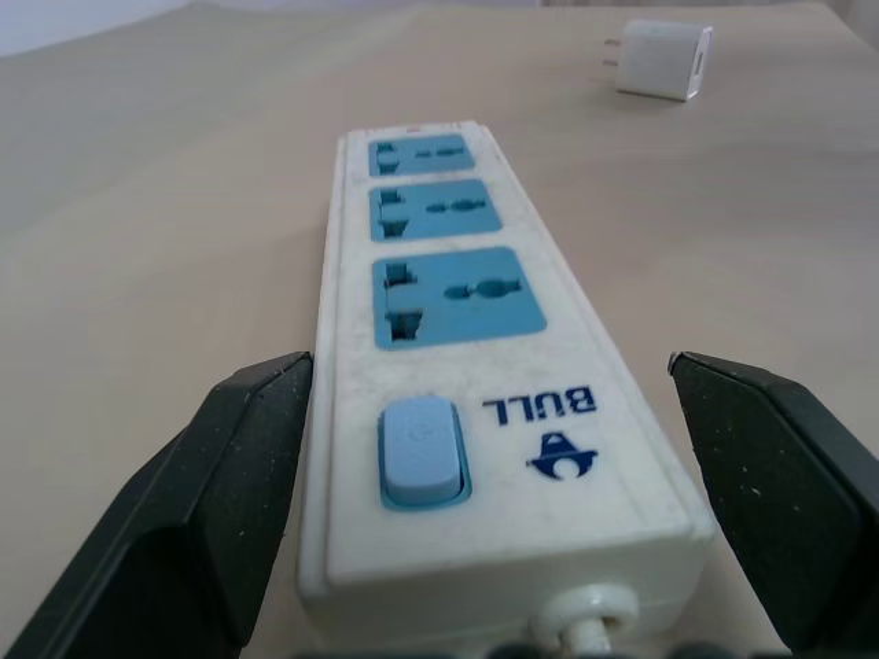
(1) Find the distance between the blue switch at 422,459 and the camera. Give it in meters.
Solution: I'd estimate 0.079 meters.
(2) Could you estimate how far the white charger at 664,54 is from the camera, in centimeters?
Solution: Roughly 30.5 centimeters.
